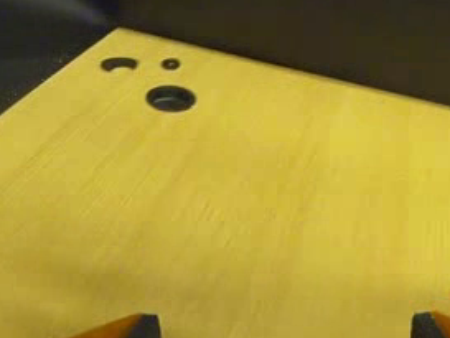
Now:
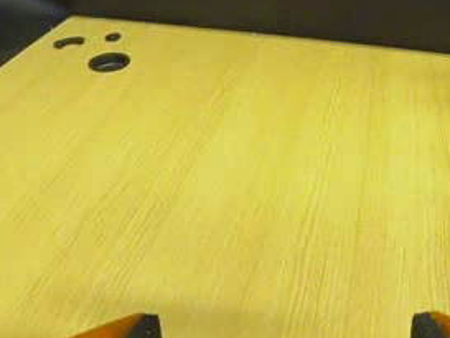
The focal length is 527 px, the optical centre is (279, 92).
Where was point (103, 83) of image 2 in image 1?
[166, 124]
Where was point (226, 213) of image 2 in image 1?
[340, 322]
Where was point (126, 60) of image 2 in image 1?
[190, 97]
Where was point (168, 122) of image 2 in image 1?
[254, 191]
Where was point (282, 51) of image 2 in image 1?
[368, 106]
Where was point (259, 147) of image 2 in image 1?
[364, 234]
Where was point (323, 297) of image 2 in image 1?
out of view
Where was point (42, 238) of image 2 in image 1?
out of view
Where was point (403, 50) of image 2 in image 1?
out of view
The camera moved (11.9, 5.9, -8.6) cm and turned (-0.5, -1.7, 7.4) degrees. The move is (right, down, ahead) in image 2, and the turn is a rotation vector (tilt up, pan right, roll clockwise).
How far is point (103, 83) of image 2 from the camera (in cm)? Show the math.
Same point in image 1: (166, 124)
Lens distortion: too large to triangulate
Estimated depth ≈ 60.9 cm
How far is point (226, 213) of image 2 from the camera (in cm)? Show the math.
Same point in image 1: (340, 322)
Lens distortion: too large to triangulate
Estimated depth ≈ 42.2 cm
